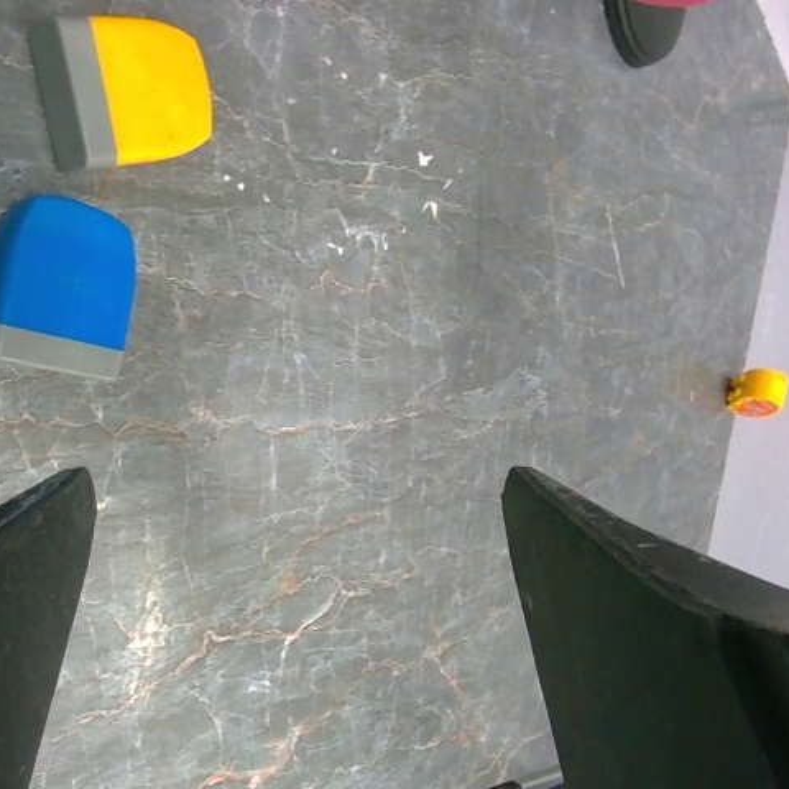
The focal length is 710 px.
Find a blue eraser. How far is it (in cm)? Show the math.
Location: (56, 296)
Opposite edges: (41, 367), (74, 201)
Span in the image = √((74 - 41)² + (367 - 201)²) = 169 px
Real span ≈ 5.1 cm
Distance = focal length · real span / span in the image = 710 · 5.1 / 169 = 21.4 cm
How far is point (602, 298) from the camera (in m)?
0.51
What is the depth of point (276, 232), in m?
0.29
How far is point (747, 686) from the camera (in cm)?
6.8
